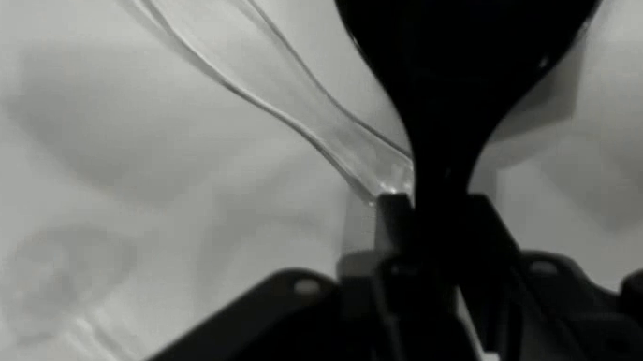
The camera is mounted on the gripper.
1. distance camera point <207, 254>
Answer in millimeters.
238 mm
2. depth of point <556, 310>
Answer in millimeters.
112 mm
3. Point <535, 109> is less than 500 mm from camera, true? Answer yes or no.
yes
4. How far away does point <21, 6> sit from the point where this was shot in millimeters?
210 mm
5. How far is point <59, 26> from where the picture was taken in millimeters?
211 mm
